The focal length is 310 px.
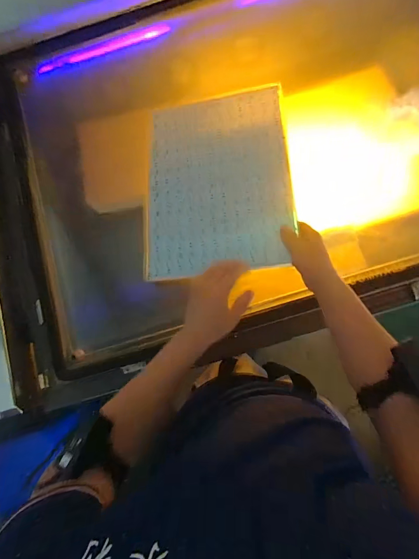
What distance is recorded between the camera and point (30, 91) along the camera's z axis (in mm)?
739

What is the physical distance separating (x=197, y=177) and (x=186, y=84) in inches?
20.69

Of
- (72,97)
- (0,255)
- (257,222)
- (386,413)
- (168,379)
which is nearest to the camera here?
(386,413)

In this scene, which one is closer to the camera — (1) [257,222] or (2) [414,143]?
(1) [257,222]

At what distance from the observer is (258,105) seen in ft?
2.083

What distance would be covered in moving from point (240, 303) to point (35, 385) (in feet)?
1.463

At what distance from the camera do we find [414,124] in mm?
799

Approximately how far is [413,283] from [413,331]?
144.7 centimetres

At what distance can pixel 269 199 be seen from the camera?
0.587 meters

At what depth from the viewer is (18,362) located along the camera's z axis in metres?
0.609

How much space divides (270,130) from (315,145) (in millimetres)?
401

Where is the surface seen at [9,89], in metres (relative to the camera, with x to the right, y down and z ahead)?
(-0.475, -0.451, 0.728)

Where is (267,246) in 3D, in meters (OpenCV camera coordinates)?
(0.107, -0.060, 0.564)

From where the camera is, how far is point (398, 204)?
868 millimetres

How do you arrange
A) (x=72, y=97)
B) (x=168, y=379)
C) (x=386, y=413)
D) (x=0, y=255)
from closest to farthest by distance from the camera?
(x=386, y=413), (x=168, y=379), (x=0, y=255), (x=72, y=97)

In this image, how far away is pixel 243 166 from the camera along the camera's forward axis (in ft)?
2.021

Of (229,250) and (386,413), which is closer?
(386,413)

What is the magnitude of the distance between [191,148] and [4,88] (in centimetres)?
48.5

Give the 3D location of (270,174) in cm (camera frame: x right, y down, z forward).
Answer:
(11.8, -20.4, 59.7)

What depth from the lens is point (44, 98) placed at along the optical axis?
2.489 ft

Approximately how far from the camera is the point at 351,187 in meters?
0.931

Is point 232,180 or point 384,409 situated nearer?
point 384,409

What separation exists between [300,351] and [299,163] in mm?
634
